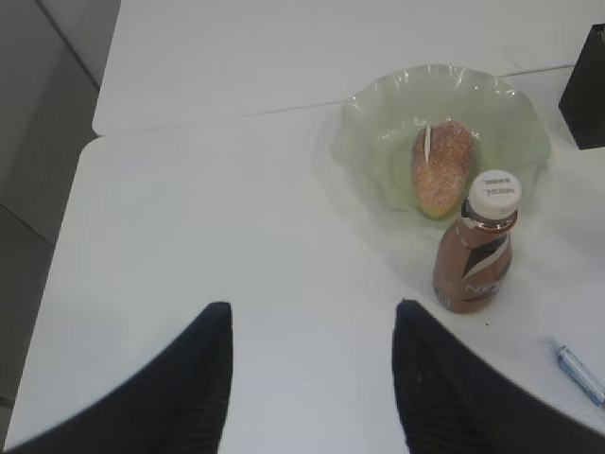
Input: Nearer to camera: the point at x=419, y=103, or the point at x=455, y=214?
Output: The point at x=455, y=214
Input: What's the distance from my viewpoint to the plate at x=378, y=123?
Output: 55.2 cm
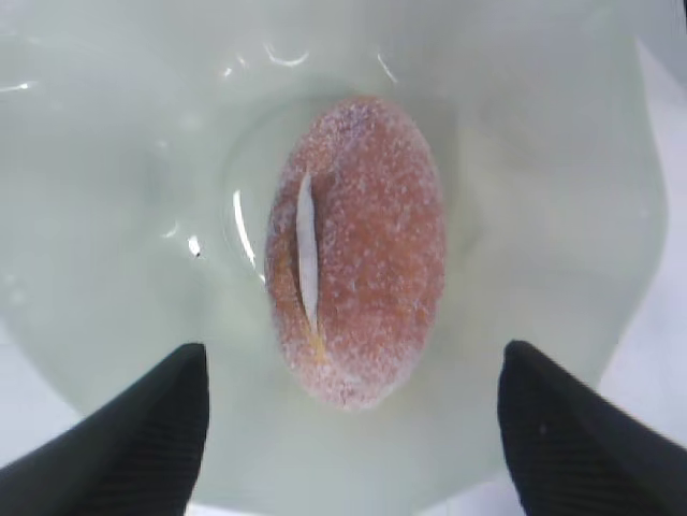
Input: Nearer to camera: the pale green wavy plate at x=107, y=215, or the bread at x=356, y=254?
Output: The bread
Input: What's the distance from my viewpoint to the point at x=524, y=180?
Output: 21.9 cm
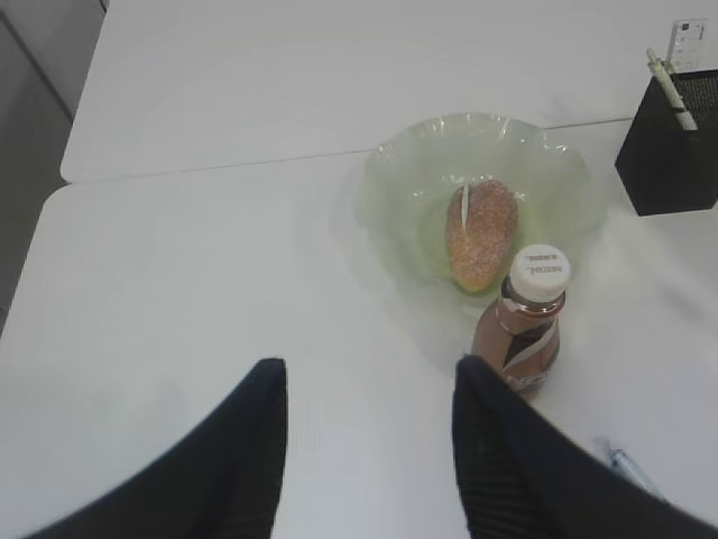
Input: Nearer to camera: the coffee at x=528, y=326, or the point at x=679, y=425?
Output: The coffee at x=528, y=326
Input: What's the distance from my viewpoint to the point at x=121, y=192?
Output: 60.6 cm
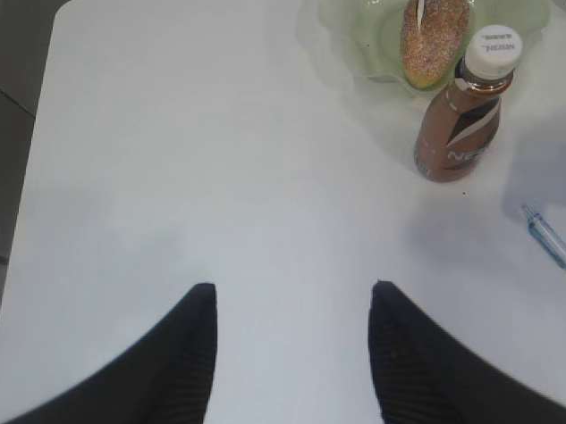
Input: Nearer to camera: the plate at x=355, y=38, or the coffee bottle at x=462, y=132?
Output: The coffee bottle
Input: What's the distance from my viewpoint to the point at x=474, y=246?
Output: 39.3 cm
